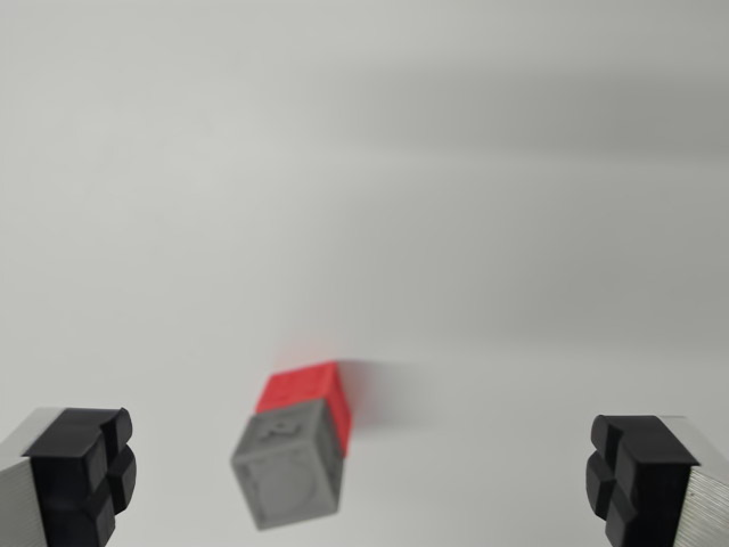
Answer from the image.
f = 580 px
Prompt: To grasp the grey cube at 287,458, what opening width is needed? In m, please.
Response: 0.070

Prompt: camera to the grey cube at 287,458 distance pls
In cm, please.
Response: 35.2

